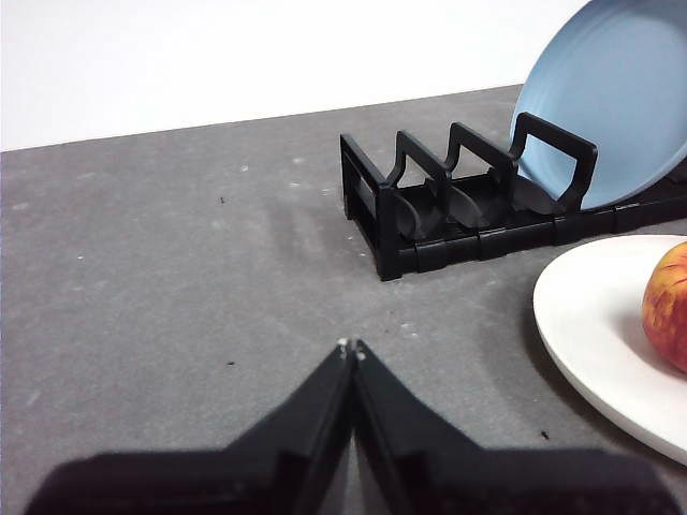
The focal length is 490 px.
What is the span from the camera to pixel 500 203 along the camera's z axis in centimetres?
39.1

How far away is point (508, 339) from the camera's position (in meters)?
0.308

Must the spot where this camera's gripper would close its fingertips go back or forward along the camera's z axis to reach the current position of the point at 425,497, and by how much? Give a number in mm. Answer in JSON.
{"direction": "back", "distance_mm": 78}

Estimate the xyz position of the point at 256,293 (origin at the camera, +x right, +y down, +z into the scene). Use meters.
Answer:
(-0.071, 0.026, 0.363)

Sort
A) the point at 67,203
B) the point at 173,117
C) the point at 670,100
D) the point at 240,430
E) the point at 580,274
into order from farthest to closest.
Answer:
1. the point at 173,117
2. the point at 67,203
3. the point at 670,100
4. the point at 580,274
5. the point at 240,430

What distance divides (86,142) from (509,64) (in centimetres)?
67.3

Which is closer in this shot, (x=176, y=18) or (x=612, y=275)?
(x=612, y=275)

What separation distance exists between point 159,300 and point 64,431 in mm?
115

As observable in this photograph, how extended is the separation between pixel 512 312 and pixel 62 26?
665 millimetres

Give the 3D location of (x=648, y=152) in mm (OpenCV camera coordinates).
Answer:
(227, -81, 375)

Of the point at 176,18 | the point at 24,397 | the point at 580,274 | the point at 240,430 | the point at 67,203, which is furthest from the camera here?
the point at 176,18

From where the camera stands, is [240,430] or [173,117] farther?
[173,117]

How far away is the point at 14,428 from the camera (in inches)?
10.59

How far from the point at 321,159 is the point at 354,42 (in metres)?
0.256

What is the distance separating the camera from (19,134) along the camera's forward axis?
2.233ft

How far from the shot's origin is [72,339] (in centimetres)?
33.0

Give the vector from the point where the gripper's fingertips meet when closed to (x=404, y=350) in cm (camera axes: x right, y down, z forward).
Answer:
(3.3, 3.1, 17.3)

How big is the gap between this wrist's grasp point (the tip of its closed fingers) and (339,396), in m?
0.031

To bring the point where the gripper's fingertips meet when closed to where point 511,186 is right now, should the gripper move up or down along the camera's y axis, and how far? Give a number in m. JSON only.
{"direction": "up", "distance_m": 0.081}

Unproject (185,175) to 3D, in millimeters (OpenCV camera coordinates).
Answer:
(-194, -97, 570)

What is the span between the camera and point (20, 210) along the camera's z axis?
0.510m

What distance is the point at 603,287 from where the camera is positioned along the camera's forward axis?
334 mm

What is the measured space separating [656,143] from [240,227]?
0.349 meters

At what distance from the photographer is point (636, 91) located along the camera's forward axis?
0.401m

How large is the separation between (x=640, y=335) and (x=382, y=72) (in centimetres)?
59.7

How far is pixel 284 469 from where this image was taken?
0.059 metres

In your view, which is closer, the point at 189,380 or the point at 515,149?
the point at 189,380
